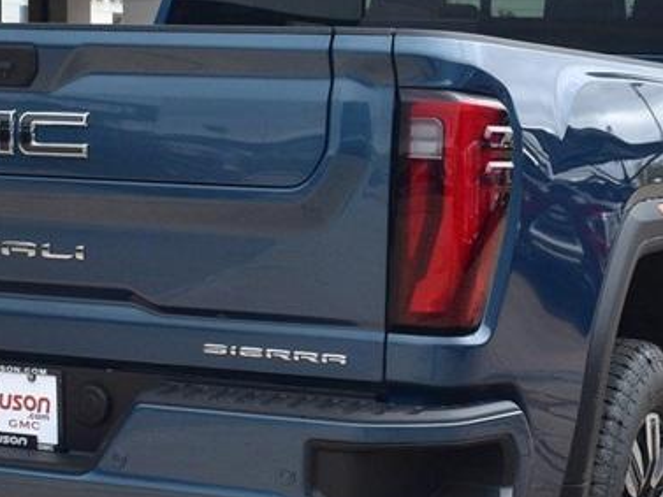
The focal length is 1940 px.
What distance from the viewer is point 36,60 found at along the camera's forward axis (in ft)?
13.2

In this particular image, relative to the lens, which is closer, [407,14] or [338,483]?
[338,483]

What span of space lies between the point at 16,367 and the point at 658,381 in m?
1.53

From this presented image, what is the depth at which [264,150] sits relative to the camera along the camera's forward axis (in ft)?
12.5

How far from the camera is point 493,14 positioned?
19.6 ft

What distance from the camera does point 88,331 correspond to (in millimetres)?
4007

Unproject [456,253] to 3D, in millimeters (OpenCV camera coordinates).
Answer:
(241, 10, 3756)

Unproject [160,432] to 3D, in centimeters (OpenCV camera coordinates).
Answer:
(-34, 37, 387)

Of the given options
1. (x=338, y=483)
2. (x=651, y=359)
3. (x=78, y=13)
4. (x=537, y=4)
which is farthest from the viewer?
(x=78, y=13)

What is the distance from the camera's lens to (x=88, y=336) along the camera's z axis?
13.1 feet

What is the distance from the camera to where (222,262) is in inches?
153

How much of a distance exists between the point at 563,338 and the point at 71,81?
1.16 metres

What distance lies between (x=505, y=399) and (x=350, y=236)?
48 cm

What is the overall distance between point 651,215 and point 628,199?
0.47 ft

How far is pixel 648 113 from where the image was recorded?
4.65 metres

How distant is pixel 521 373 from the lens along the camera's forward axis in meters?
3.93

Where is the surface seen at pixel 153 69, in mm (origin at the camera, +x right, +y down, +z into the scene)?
(-359, -362, 3916)

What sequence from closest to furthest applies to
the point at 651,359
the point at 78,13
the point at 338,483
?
1. the point at 338,483
2. the point at 651,359
3. the point at 78,13

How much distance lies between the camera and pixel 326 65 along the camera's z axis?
3776 mm

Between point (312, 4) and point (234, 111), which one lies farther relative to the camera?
point (312, 4)

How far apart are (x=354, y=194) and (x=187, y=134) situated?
0.37 m

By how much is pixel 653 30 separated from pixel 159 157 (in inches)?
94.6

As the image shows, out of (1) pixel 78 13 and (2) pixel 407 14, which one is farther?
(1) pixel 78 13
